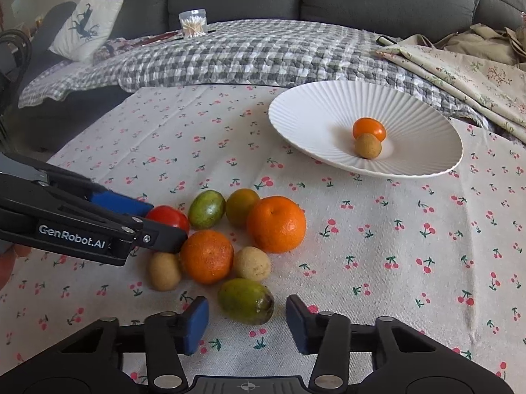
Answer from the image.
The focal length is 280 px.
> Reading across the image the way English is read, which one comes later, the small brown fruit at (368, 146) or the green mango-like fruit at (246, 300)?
The small brown fruit.
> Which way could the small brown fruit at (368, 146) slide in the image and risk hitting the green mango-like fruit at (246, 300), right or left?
Left.
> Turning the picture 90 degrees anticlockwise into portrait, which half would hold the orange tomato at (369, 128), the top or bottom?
Top.
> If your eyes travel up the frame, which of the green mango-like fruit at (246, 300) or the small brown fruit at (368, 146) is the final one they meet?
The small brown fruit.
